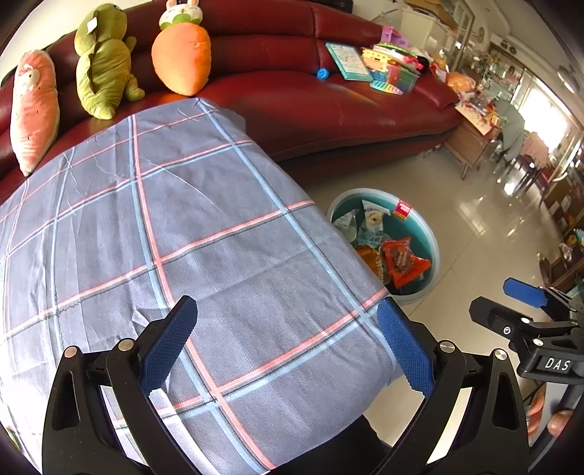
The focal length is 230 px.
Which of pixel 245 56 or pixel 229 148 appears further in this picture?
pixel 245 56

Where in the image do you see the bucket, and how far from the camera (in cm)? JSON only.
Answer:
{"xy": [432, 249], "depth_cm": 36.2}

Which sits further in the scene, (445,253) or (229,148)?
(445,253)

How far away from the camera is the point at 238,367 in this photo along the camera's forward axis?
0.568 ft

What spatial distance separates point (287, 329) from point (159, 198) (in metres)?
0.230

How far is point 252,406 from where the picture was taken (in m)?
0.154

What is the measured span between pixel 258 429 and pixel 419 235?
0.429 meters

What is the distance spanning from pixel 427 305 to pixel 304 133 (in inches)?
31.37

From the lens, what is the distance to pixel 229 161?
0.319 m

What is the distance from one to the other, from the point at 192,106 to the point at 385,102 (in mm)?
865

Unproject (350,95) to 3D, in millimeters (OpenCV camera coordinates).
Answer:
(255, -553, 725)

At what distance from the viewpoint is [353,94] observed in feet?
2.436

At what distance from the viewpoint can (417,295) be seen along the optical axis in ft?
0.976

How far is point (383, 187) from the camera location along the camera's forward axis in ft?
3.598

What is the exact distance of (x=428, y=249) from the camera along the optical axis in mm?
374

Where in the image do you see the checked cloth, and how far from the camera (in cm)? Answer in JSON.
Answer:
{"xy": [182, 238], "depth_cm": 23.8}

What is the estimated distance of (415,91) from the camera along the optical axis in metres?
1.105

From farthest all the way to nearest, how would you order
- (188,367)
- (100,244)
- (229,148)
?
1. (229,148)
2. (100,244)
3. (188,367)

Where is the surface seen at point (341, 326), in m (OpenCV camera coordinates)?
(0.056, 0.089, 0.206)
